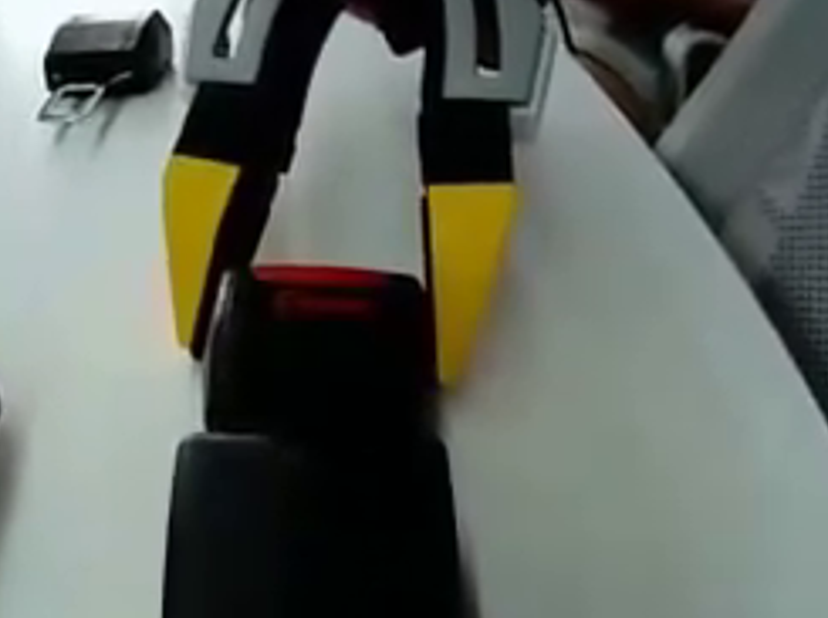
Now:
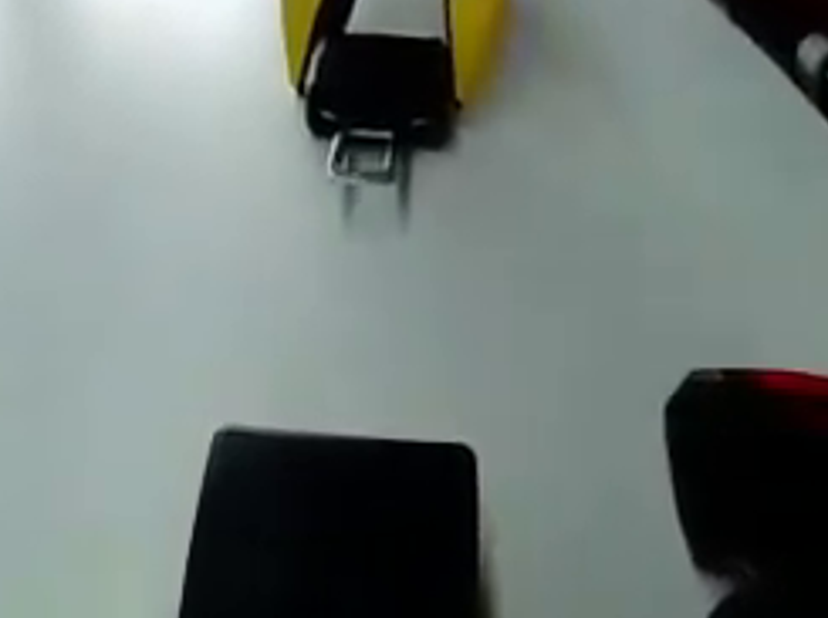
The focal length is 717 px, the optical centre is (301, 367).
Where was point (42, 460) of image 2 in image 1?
out of view
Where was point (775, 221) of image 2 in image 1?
hidden
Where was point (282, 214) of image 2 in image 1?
out of view
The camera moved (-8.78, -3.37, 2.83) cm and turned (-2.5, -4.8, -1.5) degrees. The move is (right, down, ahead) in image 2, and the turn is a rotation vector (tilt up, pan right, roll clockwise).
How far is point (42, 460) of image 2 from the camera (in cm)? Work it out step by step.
In image 1: out of view, so can't triangulate
Depth by eye ≈ 15.9 cm
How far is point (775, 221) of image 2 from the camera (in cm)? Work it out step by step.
In image 1: hidden, so can't triangulate
Depth by eye ≈ 21.2 cm
